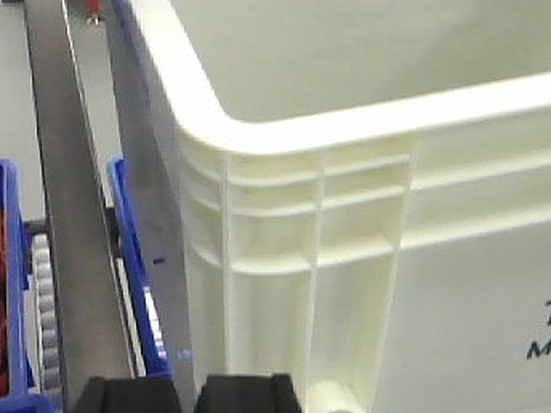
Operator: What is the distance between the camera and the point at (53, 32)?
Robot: About 0.653 meters from the camera.
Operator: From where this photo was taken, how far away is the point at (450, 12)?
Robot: It's 0.531 meters away.
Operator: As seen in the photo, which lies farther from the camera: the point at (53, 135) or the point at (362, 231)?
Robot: The point at (53, 135) lies farther out.
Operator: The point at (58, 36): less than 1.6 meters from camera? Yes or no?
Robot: Yes.
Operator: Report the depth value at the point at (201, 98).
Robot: Somewhere near 0.227 meters.
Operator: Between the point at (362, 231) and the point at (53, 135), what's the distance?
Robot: 0.352 meters or so.
